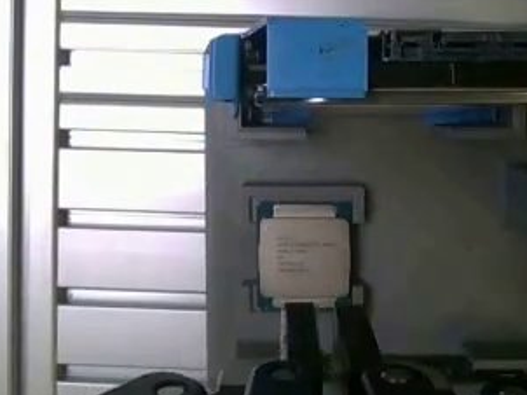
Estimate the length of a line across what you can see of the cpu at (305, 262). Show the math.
Physical size ≈ 4.2 cm
Edges: (259, 262), (349, 262)
Size in the image = 349 - 259 = 90 px
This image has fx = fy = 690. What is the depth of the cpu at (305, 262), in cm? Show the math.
Depth = focal length * physical size / size in the image = 690 * 4.2 / 90 = 32.2 cm
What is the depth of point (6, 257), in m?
0.34
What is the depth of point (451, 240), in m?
0.33
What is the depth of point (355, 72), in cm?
17.5
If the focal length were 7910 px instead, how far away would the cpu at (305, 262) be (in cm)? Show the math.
Depth = focal length * physical size / size in the image = 7910 * 4.2 / 90 = 369.1 cm
